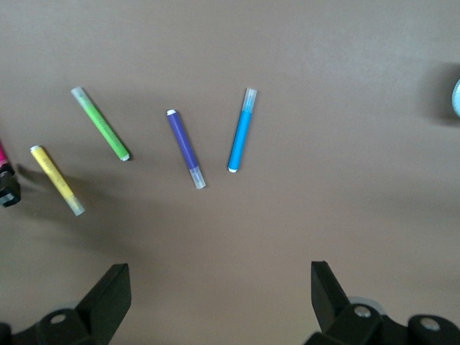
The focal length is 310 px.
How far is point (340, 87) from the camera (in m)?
0.460
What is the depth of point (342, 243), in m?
0.523
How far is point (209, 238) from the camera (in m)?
0.531
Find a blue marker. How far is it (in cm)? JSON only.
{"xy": [234, 162], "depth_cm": 48.2}
